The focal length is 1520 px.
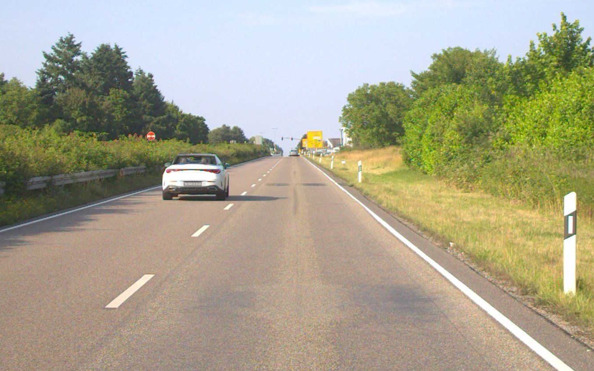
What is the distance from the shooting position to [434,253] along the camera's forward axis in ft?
73.8

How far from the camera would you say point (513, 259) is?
2041 centimetres

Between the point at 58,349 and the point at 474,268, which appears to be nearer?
the point at 58,349

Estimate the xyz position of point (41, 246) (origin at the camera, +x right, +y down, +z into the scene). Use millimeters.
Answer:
(-3978, 937, 23669)

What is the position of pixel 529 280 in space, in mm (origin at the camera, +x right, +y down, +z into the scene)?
(2719, 1105, 17744)

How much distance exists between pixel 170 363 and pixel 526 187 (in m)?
36.5

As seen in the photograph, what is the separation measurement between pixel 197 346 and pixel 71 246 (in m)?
11.9

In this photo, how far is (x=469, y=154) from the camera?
63.1 metres

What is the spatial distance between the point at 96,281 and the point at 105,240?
296 inches

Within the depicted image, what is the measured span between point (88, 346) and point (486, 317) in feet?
13.1

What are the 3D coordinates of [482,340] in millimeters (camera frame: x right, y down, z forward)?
(1512, 1253, 12357)

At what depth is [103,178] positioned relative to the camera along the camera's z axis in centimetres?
4950

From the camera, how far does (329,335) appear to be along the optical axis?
495 inches

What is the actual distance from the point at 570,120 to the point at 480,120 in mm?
13609

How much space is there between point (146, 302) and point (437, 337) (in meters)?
3.69

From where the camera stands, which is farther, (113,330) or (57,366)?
(113,330)

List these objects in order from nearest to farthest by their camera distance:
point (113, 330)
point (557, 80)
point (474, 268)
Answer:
point (113, 330)
point (474, 268)
point (557, 80)

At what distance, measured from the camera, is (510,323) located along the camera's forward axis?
13529mm

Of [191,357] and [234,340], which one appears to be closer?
[191,357]

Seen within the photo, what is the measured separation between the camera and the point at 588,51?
190 feet

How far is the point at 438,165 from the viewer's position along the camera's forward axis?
78503mm

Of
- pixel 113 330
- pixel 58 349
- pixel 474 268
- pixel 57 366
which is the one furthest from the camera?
pixel 474 268

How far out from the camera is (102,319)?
13.6 m
